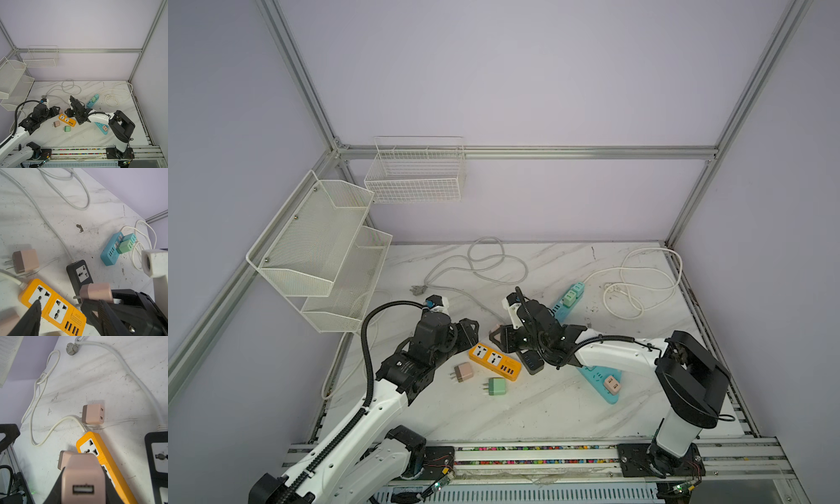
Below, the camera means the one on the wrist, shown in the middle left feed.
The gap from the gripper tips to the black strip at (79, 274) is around 18.7 centimeters.
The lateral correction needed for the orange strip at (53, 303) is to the left.
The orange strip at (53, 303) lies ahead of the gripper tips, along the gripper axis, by 8.5 centimeters.
